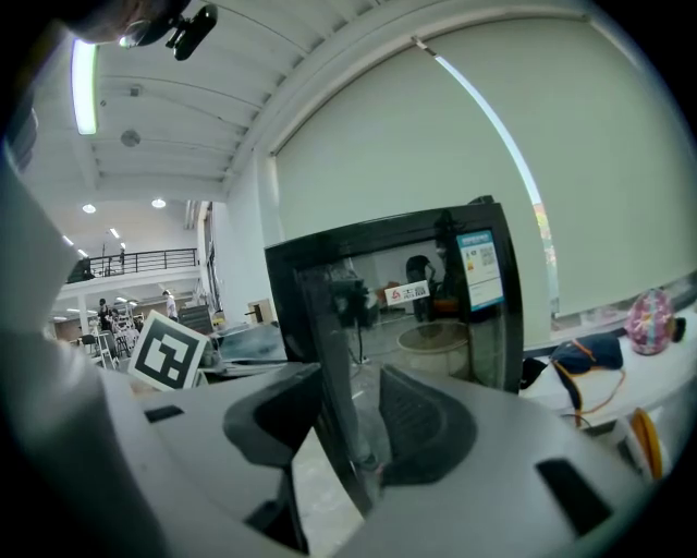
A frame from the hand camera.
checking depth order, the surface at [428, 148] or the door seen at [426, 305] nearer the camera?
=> door seen at [426, 305]
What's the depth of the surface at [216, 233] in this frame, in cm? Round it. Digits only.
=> 257
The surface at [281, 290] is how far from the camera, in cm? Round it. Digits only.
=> 22
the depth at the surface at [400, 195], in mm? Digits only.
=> 821
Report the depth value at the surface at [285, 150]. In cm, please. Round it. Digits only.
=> 139
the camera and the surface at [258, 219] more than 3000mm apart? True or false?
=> False
